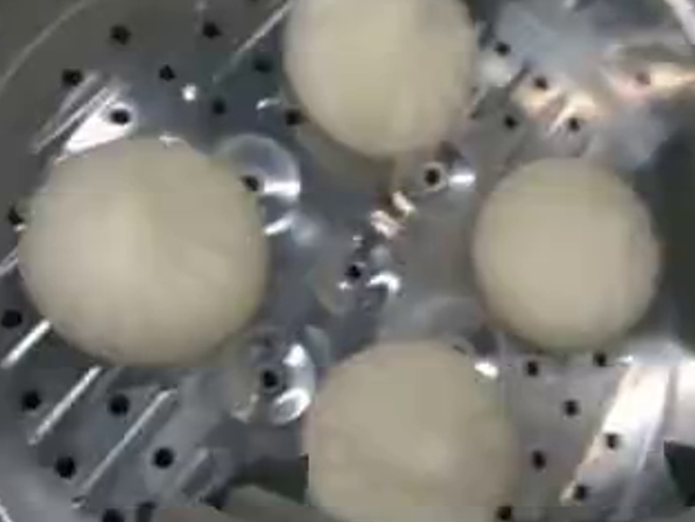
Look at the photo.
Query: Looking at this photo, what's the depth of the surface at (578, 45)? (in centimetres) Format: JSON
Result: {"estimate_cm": 29.5}
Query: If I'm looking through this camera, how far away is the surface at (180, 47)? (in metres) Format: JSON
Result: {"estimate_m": 0.291}
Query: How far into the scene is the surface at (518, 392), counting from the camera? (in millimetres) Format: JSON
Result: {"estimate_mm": 281}
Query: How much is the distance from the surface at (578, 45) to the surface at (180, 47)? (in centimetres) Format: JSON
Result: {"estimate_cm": 15.9}
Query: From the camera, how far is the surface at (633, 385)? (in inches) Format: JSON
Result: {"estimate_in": 11.1}
